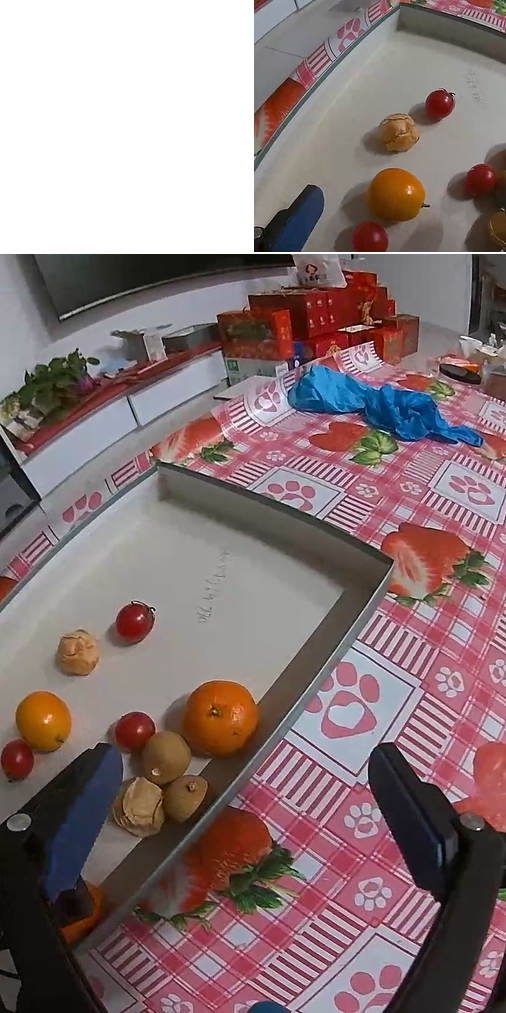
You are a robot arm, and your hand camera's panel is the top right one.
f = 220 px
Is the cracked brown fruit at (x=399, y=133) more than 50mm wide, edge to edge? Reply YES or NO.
NO
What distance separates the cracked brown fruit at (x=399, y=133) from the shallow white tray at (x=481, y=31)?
~159mm
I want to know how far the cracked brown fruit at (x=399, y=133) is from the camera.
~154mm
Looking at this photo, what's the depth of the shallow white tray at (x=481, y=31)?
~225mm
